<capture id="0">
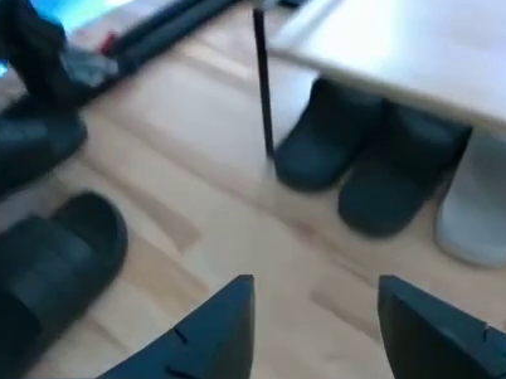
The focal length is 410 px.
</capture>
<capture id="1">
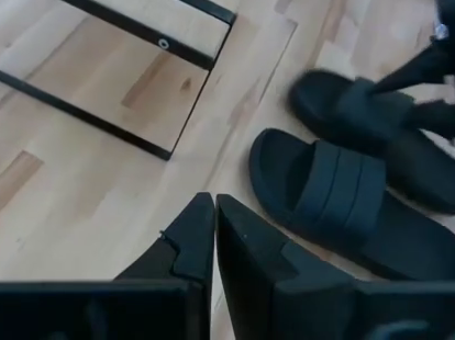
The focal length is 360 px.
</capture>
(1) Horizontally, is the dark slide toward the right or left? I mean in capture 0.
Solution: Left.
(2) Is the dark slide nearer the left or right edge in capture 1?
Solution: Right.
